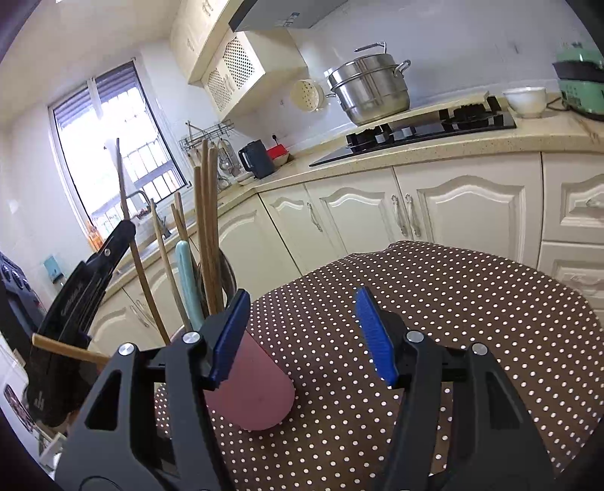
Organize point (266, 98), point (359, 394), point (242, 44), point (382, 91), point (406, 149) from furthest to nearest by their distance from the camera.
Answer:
1. point (266, 98)
2. point (242, 44)
3. point (382, 91)
4. point (406, 149)
5. point (359, 394)

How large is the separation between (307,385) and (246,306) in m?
0.149

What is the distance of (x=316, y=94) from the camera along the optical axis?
1.183 m

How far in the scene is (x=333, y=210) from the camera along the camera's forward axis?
0.854m

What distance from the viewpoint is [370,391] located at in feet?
0.538

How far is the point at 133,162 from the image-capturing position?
4.261ft

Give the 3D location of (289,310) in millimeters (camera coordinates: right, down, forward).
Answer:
(-20, 110, 322)

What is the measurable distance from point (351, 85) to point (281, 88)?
862 millimetres

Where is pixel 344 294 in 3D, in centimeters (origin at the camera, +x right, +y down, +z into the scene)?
(5.4, 8.2, 30.2)

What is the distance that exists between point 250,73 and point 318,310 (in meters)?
1.275

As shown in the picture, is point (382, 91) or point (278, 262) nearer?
point (382, 91)

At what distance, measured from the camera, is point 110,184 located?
1203 millimetres

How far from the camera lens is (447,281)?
228 mm

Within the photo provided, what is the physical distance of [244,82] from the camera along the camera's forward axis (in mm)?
1127

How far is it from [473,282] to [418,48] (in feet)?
3.304

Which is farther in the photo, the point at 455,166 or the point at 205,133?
the point at 205,133

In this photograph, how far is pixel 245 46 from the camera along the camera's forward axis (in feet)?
3.046

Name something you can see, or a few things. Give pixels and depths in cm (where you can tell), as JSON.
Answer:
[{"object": "gas hob", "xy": [433, 128], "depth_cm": 58.3}, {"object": "dotted tablecloth", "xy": [453, 302], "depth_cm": 20.1}, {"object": "white bowl", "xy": [524, 100]}, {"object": "steel steamer pot", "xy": [370, 90], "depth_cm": 67.5}, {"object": "teal handle", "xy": [187, 279], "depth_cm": 18.4}, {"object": "chopstick", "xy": [122, 181]}]
